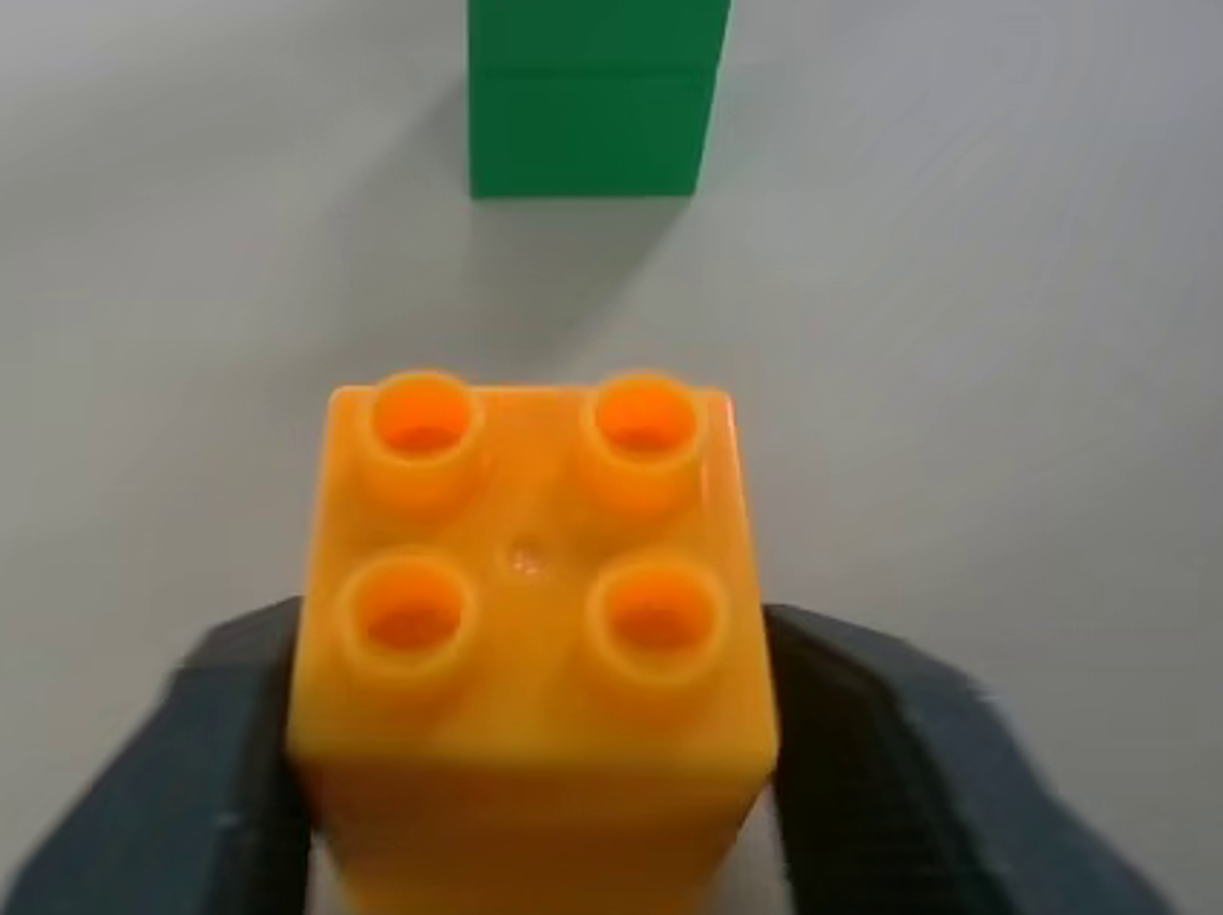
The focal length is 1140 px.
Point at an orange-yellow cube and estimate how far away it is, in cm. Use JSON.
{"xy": [533, 735], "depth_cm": 7.6}
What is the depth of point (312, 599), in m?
0.081
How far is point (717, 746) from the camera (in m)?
0.075
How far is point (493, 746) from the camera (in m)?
0.076
